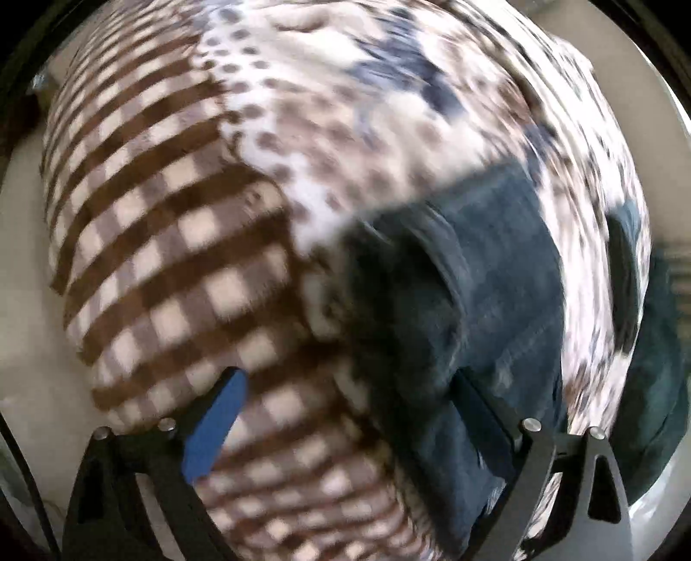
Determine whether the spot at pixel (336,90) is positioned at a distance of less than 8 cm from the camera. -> No
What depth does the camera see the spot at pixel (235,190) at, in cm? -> 12.7 cm
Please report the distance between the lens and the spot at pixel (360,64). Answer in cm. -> 15.3 cm
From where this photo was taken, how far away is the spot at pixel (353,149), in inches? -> 6.0 in
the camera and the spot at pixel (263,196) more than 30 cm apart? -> No
